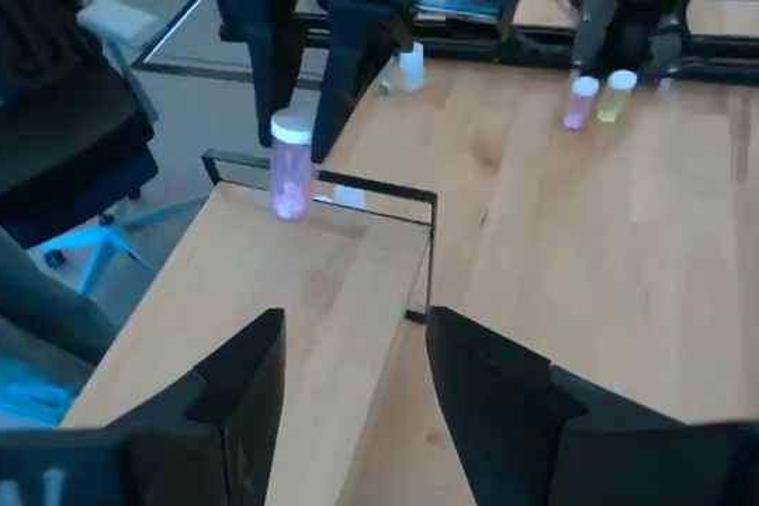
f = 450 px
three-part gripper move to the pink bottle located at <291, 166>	2.6 cm to the left, 1.1 cm up, 15.5 cm forward
